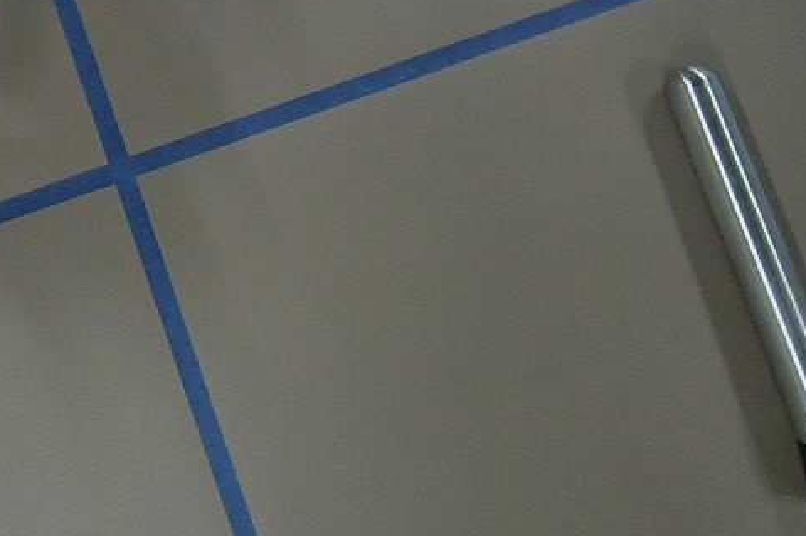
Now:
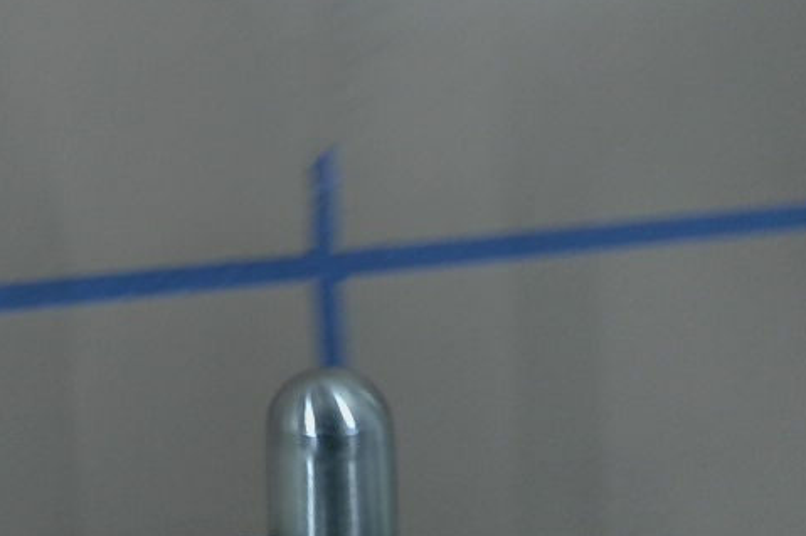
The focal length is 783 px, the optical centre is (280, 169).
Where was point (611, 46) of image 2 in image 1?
out of view
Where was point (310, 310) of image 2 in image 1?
out of view
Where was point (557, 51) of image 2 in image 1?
out of view
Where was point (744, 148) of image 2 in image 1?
out of view
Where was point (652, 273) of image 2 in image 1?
out of view
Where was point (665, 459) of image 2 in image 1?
out of view
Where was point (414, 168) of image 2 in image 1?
out of view
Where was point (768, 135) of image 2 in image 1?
out of view
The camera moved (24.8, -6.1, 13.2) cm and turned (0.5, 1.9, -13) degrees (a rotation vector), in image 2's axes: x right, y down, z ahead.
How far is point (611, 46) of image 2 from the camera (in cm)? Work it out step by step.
Same point in image 1: out of view, so can't triangulate
Estimated depth ~ 26.4 cm
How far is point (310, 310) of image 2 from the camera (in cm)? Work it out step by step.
Same point in image 1: out of view, so can't triangulate
Estimated depth ~ 25.1 cm
